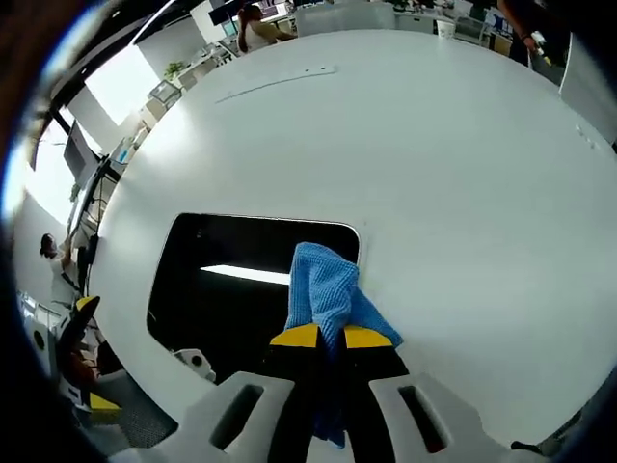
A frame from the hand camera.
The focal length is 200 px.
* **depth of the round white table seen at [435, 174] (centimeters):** 16.3
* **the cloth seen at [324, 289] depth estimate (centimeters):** 11.1
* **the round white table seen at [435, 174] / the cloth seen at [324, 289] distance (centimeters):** 14.7
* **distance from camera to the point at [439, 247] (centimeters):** 13.7
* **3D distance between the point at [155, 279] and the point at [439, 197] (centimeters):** 32.1
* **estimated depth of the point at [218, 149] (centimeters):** 26.2
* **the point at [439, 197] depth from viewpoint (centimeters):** 15.3
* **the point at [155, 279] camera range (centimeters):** 18.6
